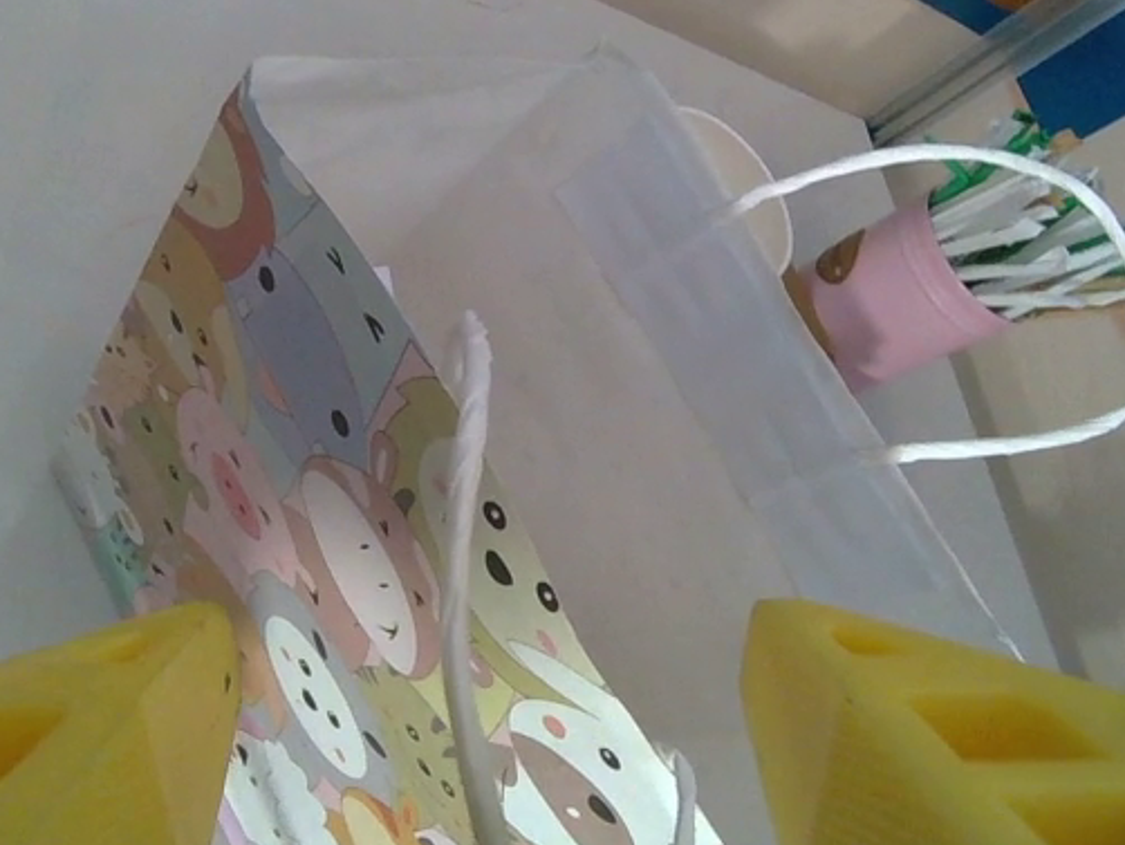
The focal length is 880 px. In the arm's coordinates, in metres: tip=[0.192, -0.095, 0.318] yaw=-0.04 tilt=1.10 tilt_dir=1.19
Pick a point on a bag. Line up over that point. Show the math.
Bag: pixel (258, 451)
Spot straight below the gripper: (32, 790)
Error right in the picture: about 0.005 m
Error up in the picture: about 0.061 m
Picture right, in the arm's axes = (cos(yaw), sin(yaw)) = (cos(-0.04), sin(-0.04)) = (0.999, -0.040)
Picture up, in the arm's axes = (-sin(yaw), cos(yaw)) = (0.040, 0.999)
Move = error right * picture right + error up * picture up = 0.005 * (0.999, -0.040) + 0.061 * (0.040, 0.999) = (0.007, 0.061) m
Goal = tip + move = (0.192, -0.095) + (0.007, 0.061) = (0.199, -0.034) m
Length of the move = sqrt(0.007^2 + 0.061^2) = 0.061 m
Lined up to begin with (within 0.02 m)? 0.061 >= 0.02, so no
